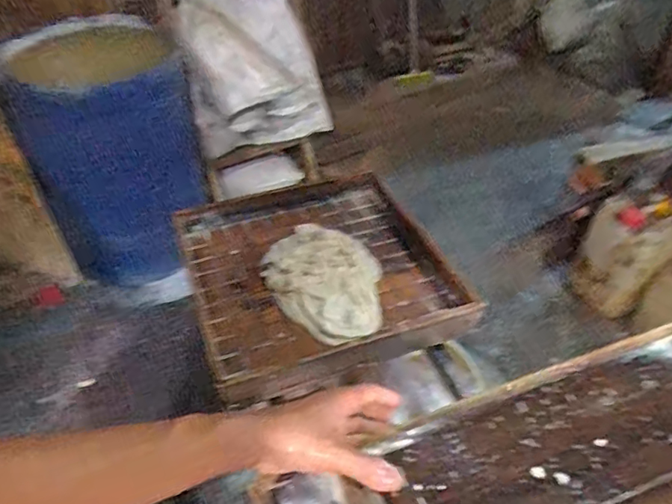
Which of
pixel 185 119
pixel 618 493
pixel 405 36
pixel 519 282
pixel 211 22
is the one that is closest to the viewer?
pixel 618 493

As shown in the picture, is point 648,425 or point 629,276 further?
point 629,276

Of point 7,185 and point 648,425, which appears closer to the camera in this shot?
point 648,425

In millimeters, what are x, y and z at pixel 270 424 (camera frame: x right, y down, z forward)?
(-53, 138, 425)

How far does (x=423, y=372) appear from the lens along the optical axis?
4.390 feet

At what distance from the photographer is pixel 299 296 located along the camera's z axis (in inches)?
44.03

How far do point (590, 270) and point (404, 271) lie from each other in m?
0.919

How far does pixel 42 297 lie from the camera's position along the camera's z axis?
1846mm

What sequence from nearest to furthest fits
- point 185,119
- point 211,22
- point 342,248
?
1. point 342,248
2. point 211,22
3. point 185,119

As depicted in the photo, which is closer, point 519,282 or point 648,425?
point 648,425

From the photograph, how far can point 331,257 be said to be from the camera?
1194 millimetres

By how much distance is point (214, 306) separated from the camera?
116.9 cm

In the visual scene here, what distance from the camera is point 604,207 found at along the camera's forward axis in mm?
1772

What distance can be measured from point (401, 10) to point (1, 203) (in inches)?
74.91

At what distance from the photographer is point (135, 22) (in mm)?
1419

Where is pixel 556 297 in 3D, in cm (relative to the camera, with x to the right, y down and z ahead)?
(79.2, 16.5, 189.8)

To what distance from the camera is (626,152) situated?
199.8 centimetres

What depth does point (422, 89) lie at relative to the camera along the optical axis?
2646mm

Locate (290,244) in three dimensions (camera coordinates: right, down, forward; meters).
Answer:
(-0.110, -0.017, 1.279)

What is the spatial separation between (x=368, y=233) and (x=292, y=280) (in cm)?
27.7

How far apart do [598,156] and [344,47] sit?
1182 mm

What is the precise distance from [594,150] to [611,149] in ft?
0.191

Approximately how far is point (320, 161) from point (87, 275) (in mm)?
1097
